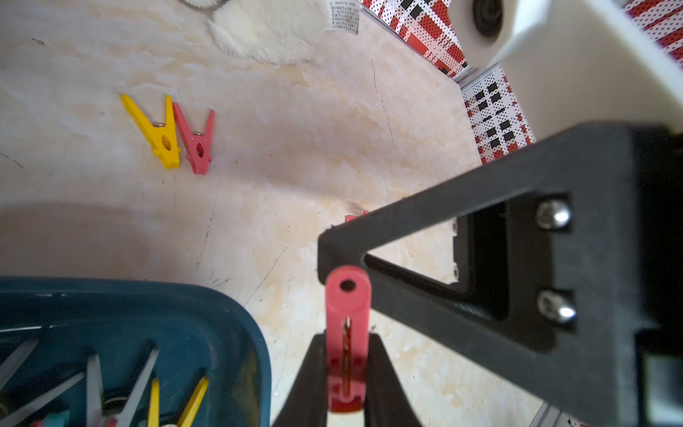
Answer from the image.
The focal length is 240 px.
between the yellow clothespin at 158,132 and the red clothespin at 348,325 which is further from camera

yellow clothespin

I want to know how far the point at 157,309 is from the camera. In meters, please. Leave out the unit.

0.144

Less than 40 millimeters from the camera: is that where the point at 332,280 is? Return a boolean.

False

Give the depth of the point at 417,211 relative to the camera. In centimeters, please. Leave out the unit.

6.6

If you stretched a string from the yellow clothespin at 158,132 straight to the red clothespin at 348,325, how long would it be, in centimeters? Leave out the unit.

18.9

